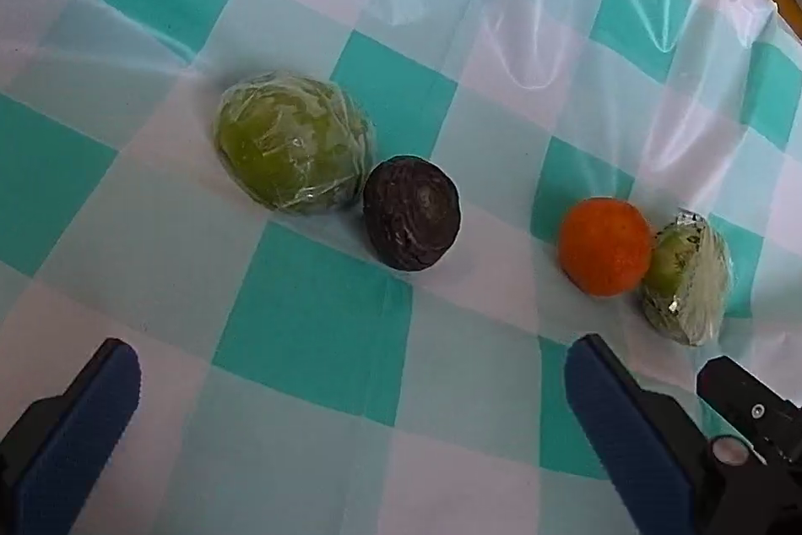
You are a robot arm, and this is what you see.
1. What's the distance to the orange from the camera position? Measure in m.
0.204
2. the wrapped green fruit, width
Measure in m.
0.056
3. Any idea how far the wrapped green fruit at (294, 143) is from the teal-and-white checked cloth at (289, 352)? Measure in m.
0.067
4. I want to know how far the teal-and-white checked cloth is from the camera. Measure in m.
0.148
